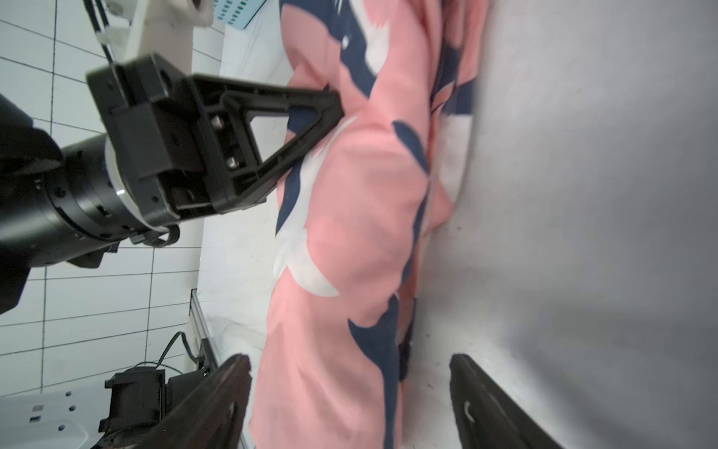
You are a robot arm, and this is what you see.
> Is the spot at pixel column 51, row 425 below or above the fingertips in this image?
Below
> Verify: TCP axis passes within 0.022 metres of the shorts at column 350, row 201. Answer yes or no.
No
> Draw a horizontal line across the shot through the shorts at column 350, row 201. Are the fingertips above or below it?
Below
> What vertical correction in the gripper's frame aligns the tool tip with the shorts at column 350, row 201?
0.049 metres up
